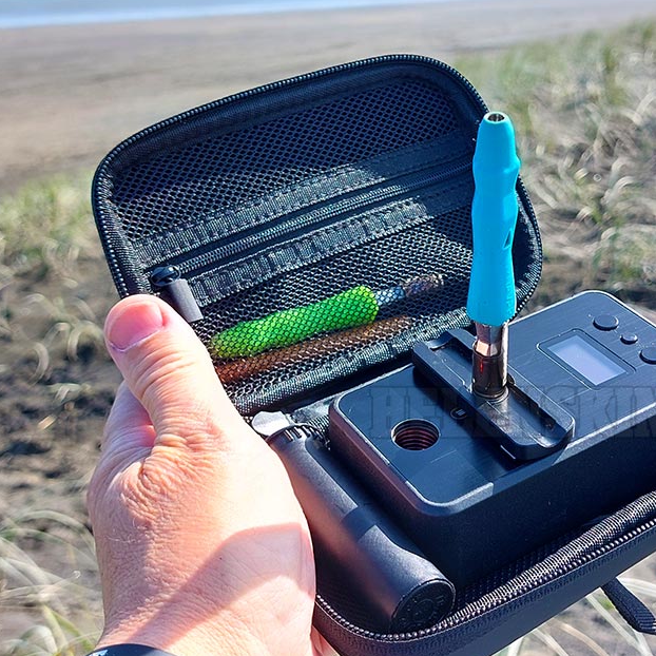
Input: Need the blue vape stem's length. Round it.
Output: 0.08m
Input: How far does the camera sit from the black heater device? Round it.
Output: 0.41m
